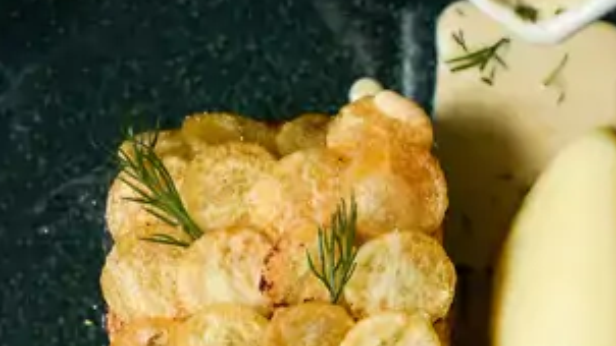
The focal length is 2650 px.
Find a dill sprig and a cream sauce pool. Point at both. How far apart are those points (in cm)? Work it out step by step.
Dill sprig: at (156, 190), depth ≈ 48.0 cm
Cream sauce pool: at (484, 198), depth ≈ 50.5 cm
Gap across the image ≈ 6.2 cm
Depth gap = 50.5 - 48.0 = 2.5 cm
Total distance = √(gap across the image² + depth gap²) = √(6.2² + 2.5²) = 6.7 cm
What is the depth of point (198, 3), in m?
0.504
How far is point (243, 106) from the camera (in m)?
0.504
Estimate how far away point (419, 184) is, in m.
0.477
